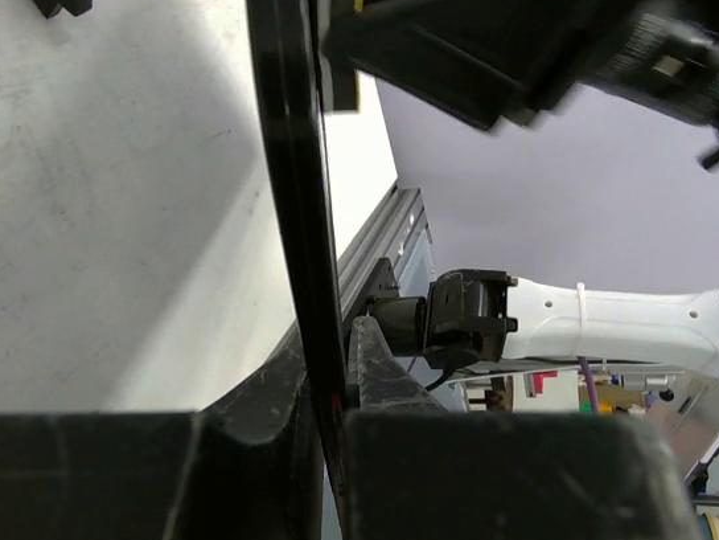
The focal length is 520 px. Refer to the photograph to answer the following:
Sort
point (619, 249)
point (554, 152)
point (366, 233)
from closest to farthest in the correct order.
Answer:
1. point (366, 233)
2. point (554, 152)
3. point (619, 249)

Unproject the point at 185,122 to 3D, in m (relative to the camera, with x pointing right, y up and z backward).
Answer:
(-0.106, 0.090, -0.317)

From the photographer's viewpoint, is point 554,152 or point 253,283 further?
point 554,152

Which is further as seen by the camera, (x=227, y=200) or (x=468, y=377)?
(x=468, y=377)

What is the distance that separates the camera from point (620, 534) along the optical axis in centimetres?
2.9

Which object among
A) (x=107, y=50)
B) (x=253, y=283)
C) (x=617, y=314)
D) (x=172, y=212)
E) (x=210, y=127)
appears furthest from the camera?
(x=617, y=314)

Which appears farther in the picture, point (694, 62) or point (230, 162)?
point (230, 162)

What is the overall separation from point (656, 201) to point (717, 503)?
235.3 centimetres

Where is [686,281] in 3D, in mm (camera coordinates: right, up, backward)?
(469, -16, -732)

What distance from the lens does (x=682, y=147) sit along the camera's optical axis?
63.2cm

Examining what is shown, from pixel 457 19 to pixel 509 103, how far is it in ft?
0.136

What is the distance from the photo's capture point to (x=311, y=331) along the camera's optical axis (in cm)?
7.9

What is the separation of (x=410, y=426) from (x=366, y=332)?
93 millimetres

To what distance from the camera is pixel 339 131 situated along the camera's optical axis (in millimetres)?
529

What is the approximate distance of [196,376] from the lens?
309mm

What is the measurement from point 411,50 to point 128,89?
6.55 inches

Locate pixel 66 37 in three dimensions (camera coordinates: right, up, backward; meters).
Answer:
(-0.138, 0.110, -0.243)

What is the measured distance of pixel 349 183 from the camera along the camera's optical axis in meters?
0.547

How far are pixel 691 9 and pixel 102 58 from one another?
269 millimetres

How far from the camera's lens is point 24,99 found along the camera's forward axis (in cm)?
22.2

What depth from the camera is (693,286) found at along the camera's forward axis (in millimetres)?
734

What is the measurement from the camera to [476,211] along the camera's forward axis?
30.17 inches

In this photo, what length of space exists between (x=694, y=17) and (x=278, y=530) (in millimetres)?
242
